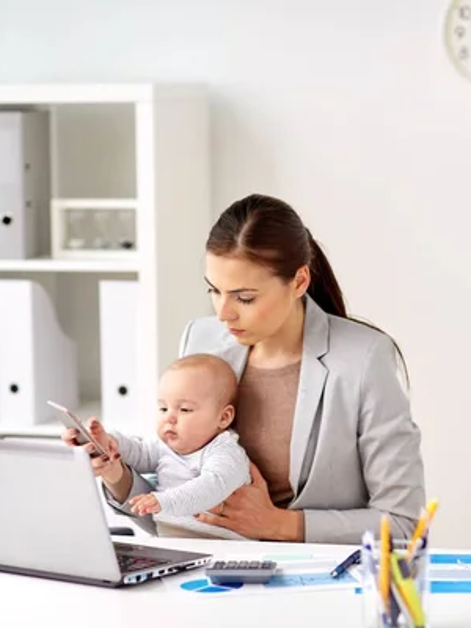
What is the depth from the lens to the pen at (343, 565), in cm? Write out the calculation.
Opposite edges: (331, 576), (361, 552)
True span across the view ≈ 6.4 cm
Apparent span = √((361 − 331)² + (576 − 552)²) = 38 px
Focal length ≈ 1330 px
Distance from the camera = focal length × true span ÷ apparent span = 1330 × 6.4 ÷ 38 = 224.0 cm
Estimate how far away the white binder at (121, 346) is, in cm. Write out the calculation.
Opposite edges: (119, 280), (119, 429)
True span across the view ≈ 40.4 cm
Apparent span = 429 − 280 = 149 px
Distance from the camera = focal length × true span ÷ apparent span = 1330 × 40.4 ÷ 149 = 360.6 cm
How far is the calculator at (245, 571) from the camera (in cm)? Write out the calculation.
Opposite edges: (205, 572), (275, 572)
True span across the view ≈ 11.2 cm
Apparent span = 275 − 205 = 70 px
Distance from the camera = focal length × true span ÷ apparent span = 1330 × 11.2 ÷ 70 = 212.8 cm
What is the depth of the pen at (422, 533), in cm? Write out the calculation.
Opposite edges: (434, 500), (408, 559)
True span across the view ≈ 8.7 cm
Apparent span = √((434 − 408)² + (559 − 500)²) = 64 px
Distance from the camera = focal length × true span ÷ apparent span = 1330 × 8.7 ÷ 64 = 180.8 cm
